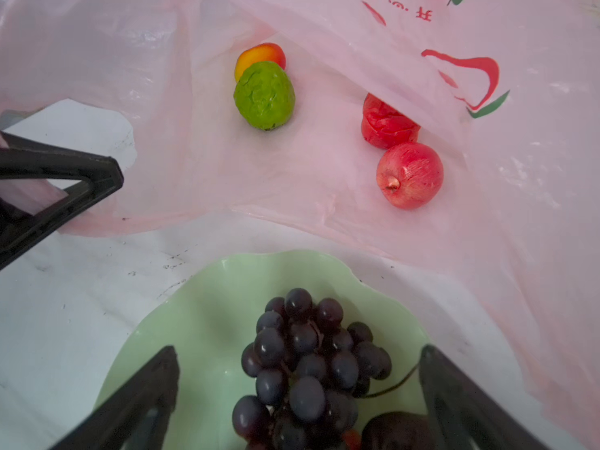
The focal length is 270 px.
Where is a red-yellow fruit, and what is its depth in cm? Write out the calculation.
Pixel: (260, 55)
Opposite edges: (235, 66), (284, 53)
Size in the image = √((284 - 235)² + (66 - 53)²) = 51 px
Physical size ≈ 6.6 cm
Depth = focal length × physical size / size in the image = 270 × 6.6 / 51 = 34.9 cm
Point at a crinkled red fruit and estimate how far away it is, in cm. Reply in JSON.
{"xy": [386, 122], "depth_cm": 27.8}
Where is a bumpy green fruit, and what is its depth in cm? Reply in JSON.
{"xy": [264, 94], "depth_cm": 30.9}
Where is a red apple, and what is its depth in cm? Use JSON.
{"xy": [410, 174], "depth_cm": 24.0}
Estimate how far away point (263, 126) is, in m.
0.331
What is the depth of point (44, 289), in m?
0.277
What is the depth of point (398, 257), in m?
0.259
